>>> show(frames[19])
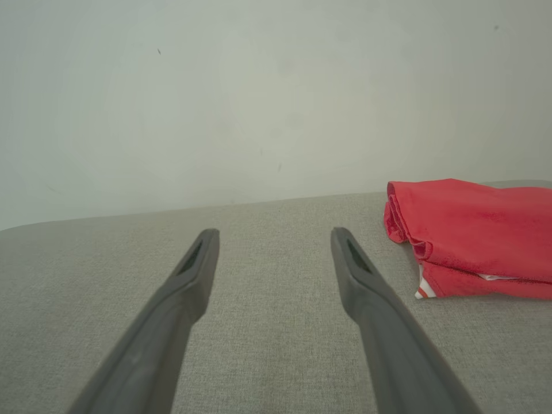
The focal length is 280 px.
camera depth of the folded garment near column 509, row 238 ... 23 centimetres
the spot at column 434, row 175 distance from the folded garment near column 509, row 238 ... 34 centimetres
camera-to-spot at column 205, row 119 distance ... 54 centimetres
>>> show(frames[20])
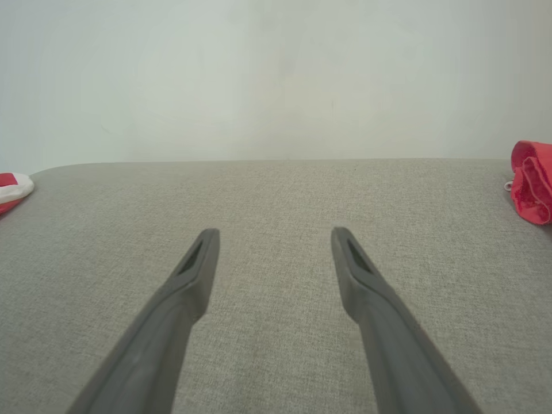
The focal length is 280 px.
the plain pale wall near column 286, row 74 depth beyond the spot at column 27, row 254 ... 21 centimetres
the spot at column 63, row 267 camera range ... 23 centimetres
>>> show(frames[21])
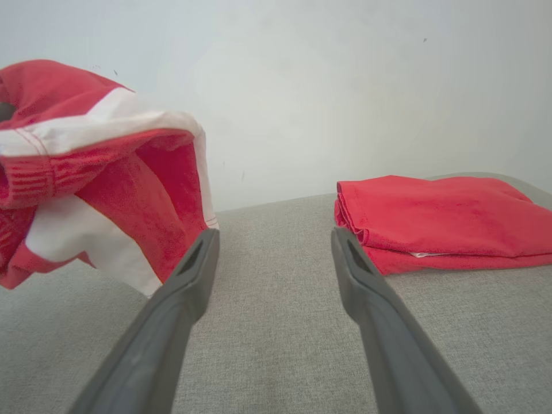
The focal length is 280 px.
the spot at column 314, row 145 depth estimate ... 56 centimetres
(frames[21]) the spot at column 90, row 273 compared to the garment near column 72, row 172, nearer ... the garment near column 72, row 172
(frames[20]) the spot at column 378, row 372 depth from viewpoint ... 7 centimetres
